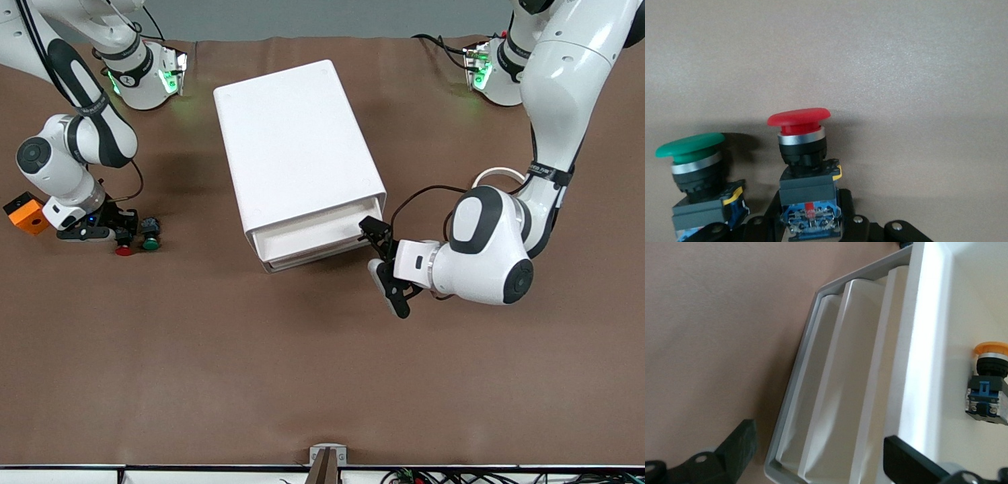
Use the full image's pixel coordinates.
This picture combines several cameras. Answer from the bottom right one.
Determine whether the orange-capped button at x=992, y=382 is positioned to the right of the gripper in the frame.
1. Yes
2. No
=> 1
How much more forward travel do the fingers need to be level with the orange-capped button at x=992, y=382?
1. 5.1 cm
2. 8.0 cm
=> 1
